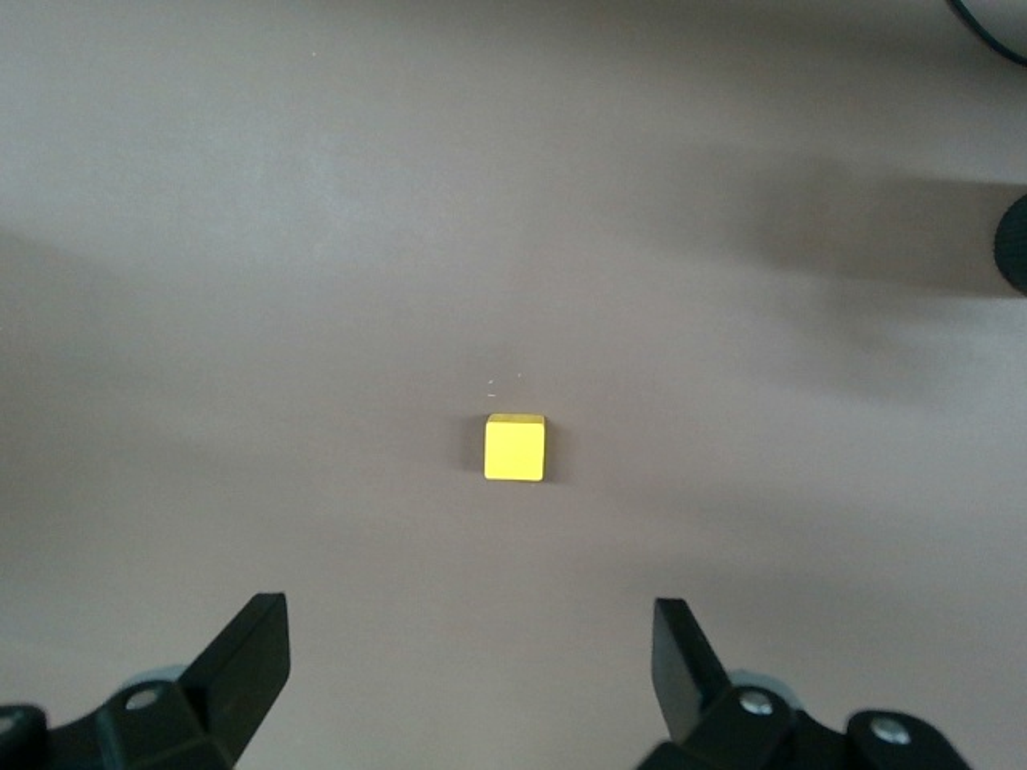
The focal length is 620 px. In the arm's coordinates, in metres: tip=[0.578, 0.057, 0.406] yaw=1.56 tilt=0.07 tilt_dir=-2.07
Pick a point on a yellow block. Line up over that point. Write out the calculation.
Yellow block: at (515, 437)
Spot straight below the gripper: (528, 420)
Error right in the picture ≈ -0.010 m
Error up in the picture ≈ -0.012 m
Picture right, in the arm's axes = (cos(yaw), sin(yaw)) = (cos(1.56), sin(1.56)) = (0.011, 1.000)
Picture up, in the arm's axes = (-sin(yaw), cos(yaw)) = (-1.000, 0.011)
Move = error right × picture right + error up × picture up = -0.010 × (0.011, 1.000) + (-0.012) × (-1.000, 0.011) = (0.012, -0.010) m
Target = tip + move = (0.578, 0.057) + (0.012, -0.010) = (0.590, 0.047) m
Length of the move = √(0.012² + (-0.010)²) = 0.016 m
Already lined up (within 0.02 m)? 0.016 < 0.02, so yes
